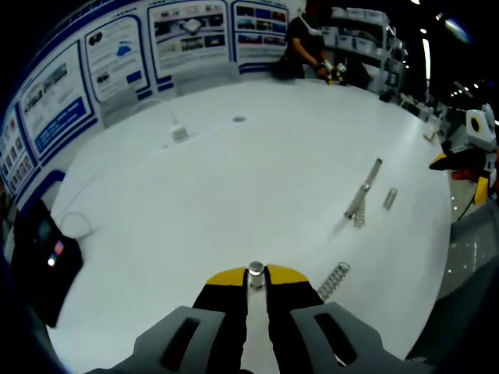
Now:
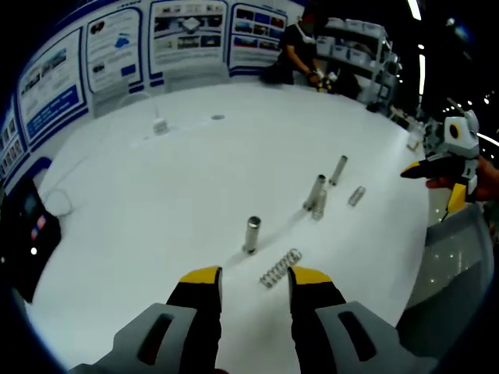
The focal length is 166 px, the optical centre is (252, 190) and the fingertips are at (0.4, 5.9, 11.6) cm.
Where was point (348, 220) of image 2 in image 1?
[385, 225]
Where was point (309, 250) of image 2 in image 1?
[353, 260]
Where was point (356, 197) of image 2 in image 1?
[390, 199]
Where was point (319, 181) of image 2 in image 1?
[362, 190]
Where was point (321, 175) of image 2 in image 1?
[364, 184]
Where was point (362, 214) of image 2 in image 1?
[397, 217]
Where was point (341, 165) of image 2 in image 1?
[376, 168]
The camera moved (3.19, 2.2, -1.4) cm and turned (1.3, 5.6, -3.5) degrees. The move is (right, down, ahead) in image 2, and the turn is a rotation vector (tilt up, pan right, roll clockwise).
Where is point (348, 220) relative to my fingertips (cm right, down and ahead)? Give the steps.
Match in image 1: (385, 225)
Lens distortion: too large to triangulate
Estimated depth ≈ 21.7 cm
Right of the camera ≈ 14.6 cm
Down from the camera ≈ 4.5 cm
Offset = (right, down, depth) - fingertips = (14.6, 4.5, 21.7) - (0.4, 5.9, 11.6) = (14.2, -1.4, 10.1) cm
Between the fingers? no
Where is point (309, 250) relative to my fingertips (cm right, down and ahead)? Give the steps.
Match in image 1: (353, 260)
Lens distortion: too large to triangulate
Estimated depth ≈ 18.3 cm
Right of the camera ≈ 7.0 cm
Down from the camera ≈ 7.2 cm
Offset = (right, down, depth) - fingertips = (7.0, 7.2, 18.3) - (0.4, 5.9, 11.6) = (6.6, 1.3, 6.7) cm
Between the fingers? no
